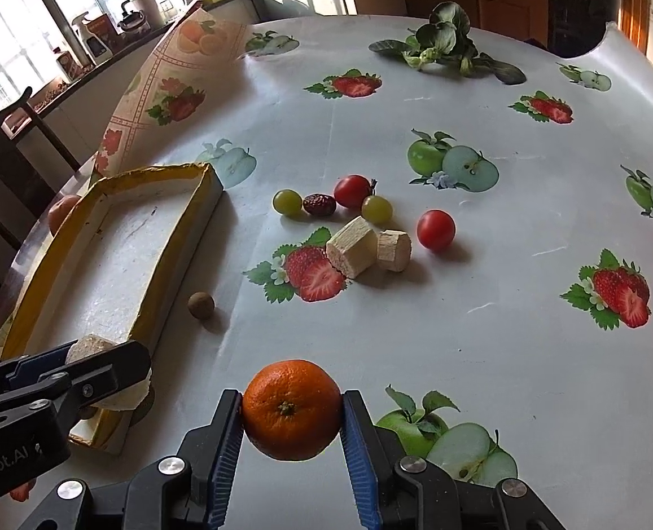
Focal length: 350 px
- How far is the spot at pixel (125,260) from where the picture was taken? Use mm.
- 329mm
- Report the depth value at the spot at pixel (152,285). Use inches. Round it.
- 10in
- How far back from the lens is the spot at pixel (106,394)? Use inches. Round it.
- 4in
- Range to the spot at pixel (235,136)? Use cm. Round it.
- 40cm
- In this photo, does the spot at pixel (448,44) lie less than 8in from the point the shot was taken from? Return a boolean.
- false
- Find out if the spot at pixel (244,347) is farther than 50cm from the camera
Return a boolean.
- false
